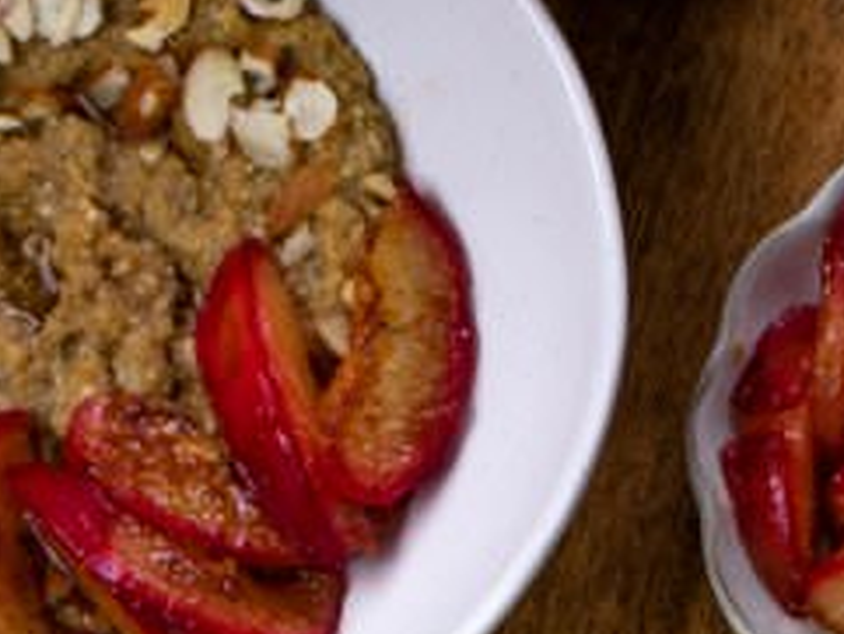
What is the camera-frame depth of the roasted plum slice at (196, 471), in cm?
78.6
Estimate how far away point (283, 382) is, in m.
0.78
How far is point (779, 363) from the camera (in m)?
0.80
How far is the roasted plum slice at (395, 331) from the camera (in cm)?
79.4
